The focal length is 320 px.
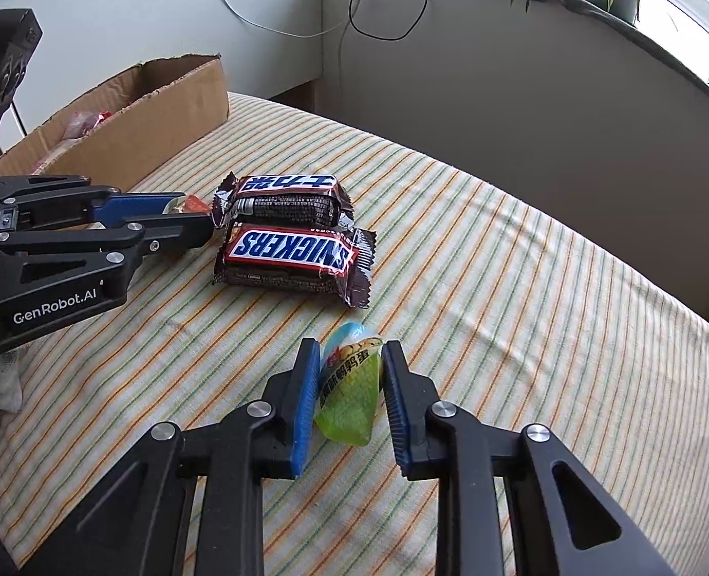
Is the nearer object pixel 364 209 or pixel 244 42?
pixel 364 209

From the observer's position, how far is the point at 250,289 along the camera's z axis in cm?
15.1

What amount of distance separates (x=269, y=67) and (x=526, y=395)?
2.188 ft

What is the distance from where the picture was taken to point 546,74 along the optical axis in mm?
361

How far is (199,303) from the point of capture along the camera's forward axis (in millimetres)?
144

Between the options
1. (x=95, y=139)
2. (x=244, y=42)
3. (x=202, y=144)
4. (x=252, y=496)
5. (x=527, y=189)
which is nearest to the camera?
(x=252, y=496)

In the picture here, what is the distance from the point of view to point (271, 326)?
141 millimetres

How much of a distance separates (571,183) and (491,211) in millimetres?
446

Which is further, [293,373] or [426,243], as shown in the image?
[426,243]

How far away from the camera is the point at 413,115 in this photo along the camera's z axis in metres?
0.57

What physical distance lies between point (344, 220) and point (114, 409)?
15.3cm

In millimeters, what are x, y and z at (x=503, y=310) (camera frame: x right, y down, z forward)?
(76, 12, 149)

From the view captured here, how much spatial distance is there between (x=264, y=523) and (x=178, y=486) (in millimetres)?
59

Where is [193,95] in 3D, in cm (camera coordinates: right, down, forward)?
(-12.7, -15.1, 19.3)

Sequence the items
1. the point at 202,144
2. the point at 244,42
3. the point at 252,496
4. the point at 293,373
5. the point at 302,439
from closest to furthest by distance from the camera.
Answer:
the point at 252,496, the point at 302,439, the point at 293,373, the point at 202,144, the point at 244,42

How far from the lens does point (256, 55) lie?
45.9 centimetres

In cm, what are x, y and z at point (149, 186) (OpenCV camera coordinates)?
(-15.5, -7.5, 19.4)

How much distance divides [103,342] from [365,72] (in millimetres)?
665

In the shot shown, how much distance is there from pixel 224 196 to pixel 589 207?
619 mm

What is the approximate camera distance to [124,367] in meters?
0.12

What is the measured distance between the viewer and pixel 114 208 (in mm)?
124

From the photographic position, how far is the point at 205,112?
0.22 m

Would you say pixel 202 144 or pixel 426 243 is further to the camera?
pixel 202 144
